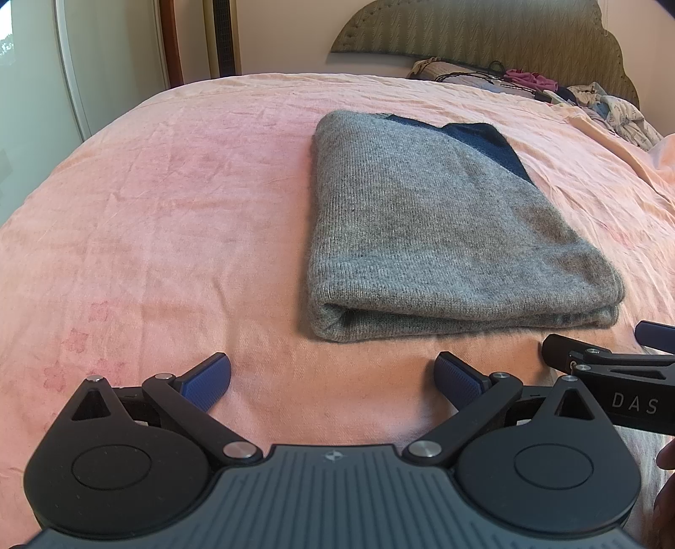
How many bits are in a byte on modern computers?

Eight.

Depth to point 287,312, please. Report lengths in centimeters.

About 16.5 centimetres.

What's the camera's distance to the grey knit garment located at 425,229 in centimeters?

About 17.4 centimetres.

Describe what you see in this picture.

A folded grey knit garment lies on a pinkish-orange bedsheet in front of a dark gripper, with a pile of clothes and a curved headboard at the far end of the bed.

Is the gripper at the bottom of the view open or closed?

Open.

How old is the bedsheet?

The photo can't show that.

